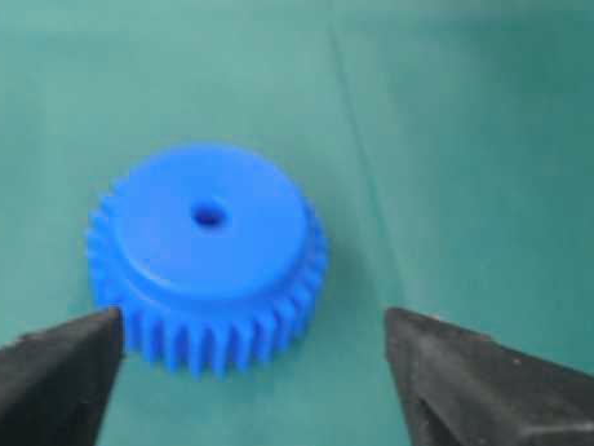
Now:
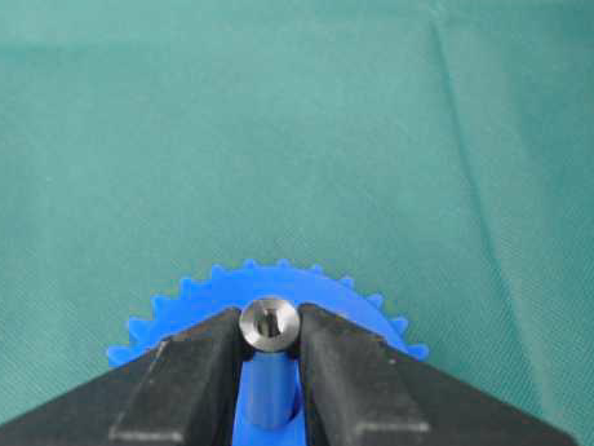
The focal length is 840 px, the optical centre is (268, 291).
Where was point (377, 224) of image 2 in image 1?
[302, 183]
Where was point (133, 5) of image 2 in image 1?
[137, 47]
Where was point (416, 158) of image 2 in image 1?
[331, 144]
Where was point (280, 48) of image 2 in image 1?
[240, 76]
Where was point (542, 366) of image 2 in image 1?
[412, 270]
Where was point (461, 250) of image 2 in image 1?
[360, 200]
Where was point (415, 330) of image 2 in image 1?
[325, 246]
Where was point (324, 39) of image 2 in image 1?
[271, 71]
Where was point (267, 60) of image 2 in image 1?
[230, 83]
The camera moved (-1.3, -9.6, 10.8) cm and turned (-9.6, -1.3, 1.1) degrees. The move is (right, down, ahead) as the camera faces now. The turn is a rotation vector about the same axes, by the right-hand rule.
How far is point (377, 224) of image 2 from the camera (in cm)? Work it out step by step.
Match in image 1: (302, 183)
Lens distortion: small
Corrected for the turn = (302, 183) rotated by (9.6, 1.3, -1.1) degrees = (319, 34)
Shift in y = 34 - 224 = -190 px
Pixels from centre = 34 - 291 = -257 px
Depth = (focal length * move down - pixels from centre * move ahead) / shift = (840 * (-9.6) - (-257) * 10.8) / (-190) = (-8064 - (-2775.6)) / (-190) = -5288.4 / (-190) = 27.8 cm
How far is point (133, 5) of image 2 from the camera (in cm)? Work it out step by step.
Match in image 1: (137, 47)
Lens distortion: small
Corrected for the turn = (137, 47) rotated by (9.6, 1.3, -1.1) degrees = (142, -111)
Shift in y = -111 - 5 = -116 px
Pixels from centre = -111 - 291 = -402 px
Depth = (focal length * move down - pixels from centre * move ahead) / shift = (840 * (-9.6) - (-402) * 10.8) / (-116) = (-8064 - (-4341.6)) / (-116) = -3722.4 / (-116) = 32.1 cm
